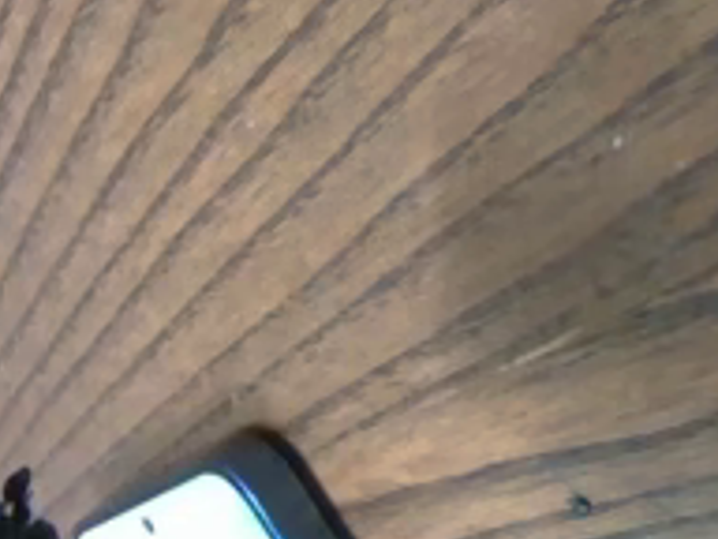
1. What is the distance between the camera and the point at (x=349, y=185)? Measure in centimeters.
15.0
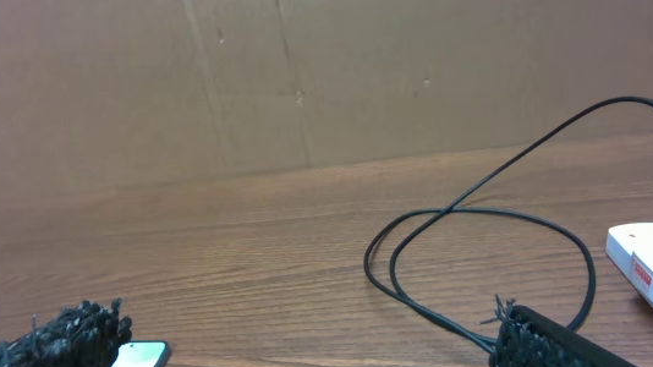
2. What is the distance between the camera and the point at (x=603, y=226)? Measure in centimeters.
39.3
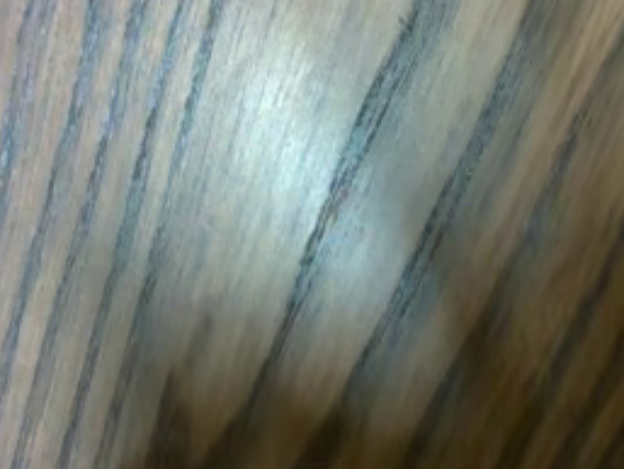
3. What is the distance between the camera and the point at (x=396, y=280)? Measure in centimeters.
9.8
